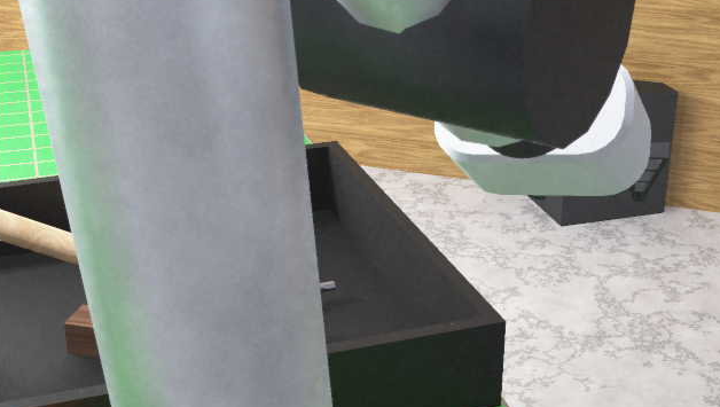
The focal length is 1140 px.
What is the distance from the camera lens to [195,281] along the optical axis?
14.19 inches

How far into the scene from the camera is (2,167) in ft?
4.337

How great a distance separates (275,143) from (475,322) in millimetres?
512

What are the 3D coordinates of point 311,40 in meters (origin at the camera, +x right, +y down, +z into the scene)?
(-0.020, -0.067, 0.467)

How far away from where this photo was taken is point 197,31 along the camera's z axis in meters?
0.323

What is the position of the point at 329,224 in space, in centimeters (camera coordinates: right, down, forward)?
(-3.1, 2.1, 117.4)

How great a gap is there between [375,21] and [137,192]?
0.447ft

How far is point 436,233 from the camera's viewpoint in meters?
2.955

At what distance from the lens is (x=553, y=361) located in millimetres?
2385

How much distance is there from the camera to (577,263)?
2.800 meters

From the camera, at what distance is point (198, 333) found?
1.215 ft

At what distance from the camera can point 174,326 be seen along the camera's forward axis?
0.369 m

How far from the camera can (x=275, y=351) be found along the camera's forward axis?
38.6 centimetres

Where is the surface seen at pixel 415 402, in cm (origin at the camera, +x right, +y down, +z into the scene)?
(4.1, 14.8, 84.8)
